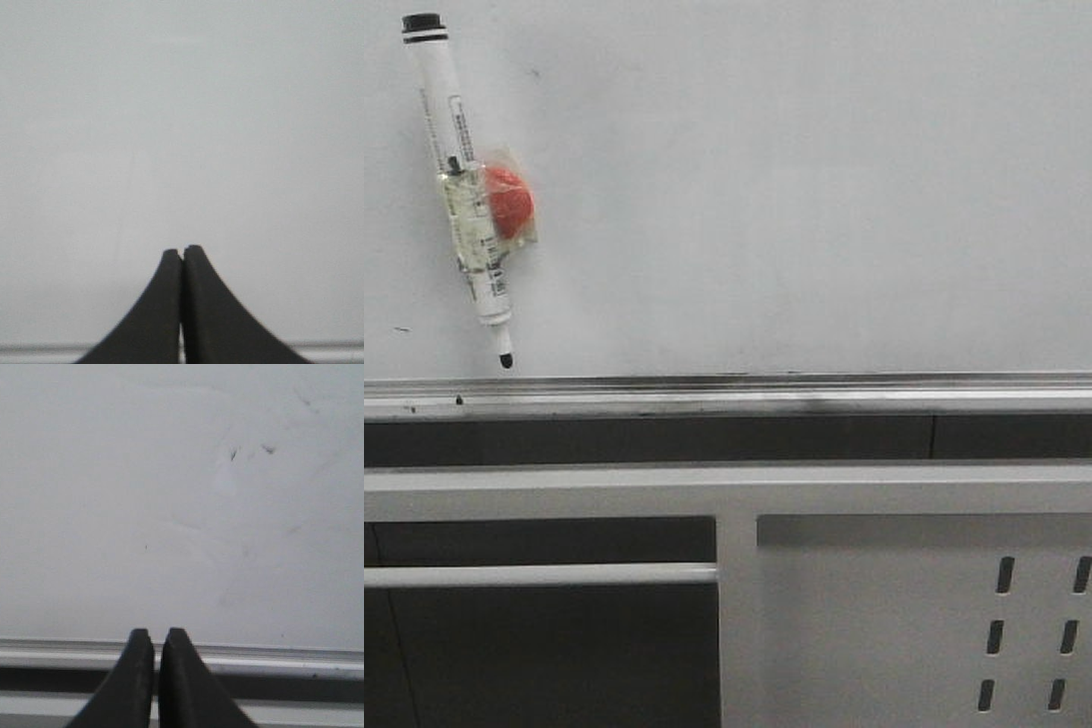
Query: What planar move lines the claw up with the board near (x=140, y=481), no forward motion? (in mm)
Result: The move is 8 millimetres to the left and 17 millimetres up.
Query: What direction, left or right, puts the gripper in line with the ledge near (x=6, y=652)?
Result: Left!
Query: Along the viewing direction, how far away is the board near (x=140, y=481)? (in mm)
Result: It's about 229 millimetres away.
